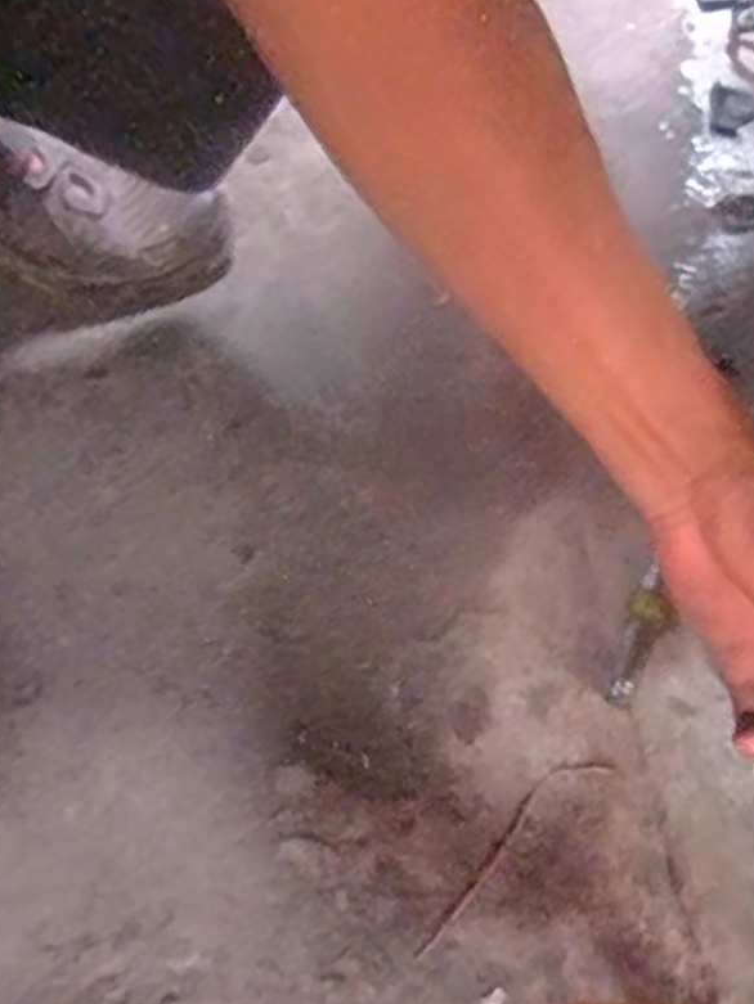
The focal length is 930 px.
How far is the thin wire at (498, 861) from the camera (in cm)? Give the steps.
Endpoints: (415, 951), (607, 763)
Real size: about 13.2 cm
Size in the image = sqrt((607 - 415)^2 + (951 - 763)^2) = 269 px
Depth = focal length * real size / size in the image = 930 * 13.2 / 269 = 45.6 cm
